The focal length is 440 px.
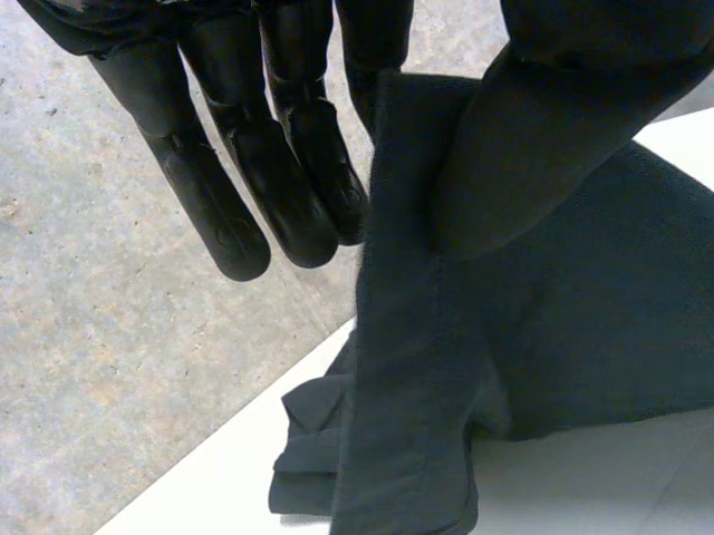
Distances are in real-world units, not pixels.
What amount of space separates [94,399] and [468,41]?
900 mm

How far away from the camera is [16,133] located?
0.549 meters

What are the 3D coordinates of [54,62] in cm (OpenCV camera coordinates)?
(-39.5, -27.1, 56.3)

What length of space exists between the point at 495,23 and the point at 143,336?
2.913 ft

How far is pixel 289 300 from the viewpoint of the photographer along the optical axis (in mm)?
715

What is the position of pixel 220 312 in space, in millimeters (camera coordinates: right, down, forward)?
(-210, 63, 668)

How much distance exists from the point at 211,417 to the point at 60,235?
331mm

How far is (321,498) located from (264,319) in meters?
0.362

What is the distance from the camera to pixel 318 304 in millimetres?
738

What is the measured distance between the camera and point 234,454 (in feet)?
1.872

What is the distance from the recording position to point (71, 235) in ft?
1.900

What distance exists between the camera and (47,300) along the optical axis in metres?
0.569

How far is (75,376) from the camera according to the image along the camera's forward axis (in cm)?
58.5

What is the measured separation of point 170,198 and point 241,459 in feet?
1.227

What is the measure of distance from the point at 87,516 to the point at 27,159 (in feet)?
1.588

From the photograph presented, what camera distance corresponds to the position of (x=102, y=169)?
59.2cm

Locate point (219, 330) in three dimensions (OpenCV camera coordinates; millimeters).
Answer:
(-212, 91, 667)

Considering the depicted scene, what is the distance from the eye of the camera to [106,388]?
60.2cm
